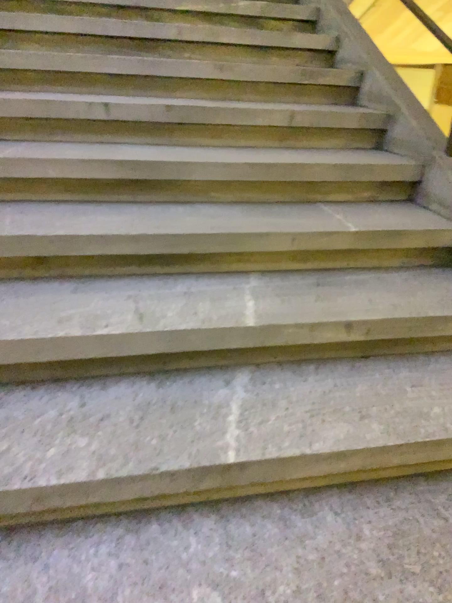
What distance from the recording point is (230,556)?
104 centimetres

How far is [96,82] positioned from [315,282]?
1392 mm

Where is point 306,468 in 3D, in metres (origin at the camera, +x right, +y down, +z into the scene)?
(0.18, 0.39, 1.15)

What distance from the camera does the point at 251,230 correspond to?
61.7 inches

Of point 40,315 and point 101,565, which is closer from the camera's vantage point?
point 101,565

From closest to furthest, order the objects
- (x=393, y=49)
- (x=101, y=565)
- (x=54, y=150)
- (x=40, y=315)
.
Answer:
(x=101, y=565)
(x=40, y=315)
(x=54, y=150)
(x=393, y=49)

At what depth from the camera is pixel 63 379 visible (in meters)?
1.29

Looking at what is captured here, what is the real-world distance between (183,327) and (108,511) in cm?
46

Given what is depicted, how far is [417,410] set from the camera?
1.27 meters

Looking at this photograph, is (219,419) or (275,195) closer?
(219,419)

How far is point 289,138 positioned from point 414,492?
1495mm

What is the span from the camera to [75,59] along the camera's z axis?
2252mm

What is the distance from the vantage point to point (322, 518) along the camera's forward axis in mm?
1137

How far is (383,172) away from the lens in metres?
1.94

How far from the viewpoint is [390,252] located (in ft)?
5.68

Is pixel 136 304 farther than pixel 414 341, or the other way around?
pixel 414 341

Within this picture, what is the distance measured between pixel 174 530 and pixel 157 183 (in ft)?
3.94

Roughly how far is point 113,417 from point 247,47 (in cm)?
212

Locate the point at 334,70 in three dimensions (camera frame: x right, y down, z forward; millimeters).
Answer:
(536, -1099, 2473)

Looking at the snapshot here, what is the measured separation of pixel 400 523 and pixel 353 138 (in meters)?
1.62

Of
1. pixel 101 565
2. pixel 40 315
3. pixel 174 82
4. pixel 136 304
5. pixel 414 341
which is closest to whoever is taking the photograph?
pixel 101 565

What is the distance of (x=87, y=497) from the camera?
1.04 metres

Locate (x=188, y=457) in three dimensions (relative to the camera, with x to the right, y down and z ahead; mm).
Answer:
(-79, 347, 1081)
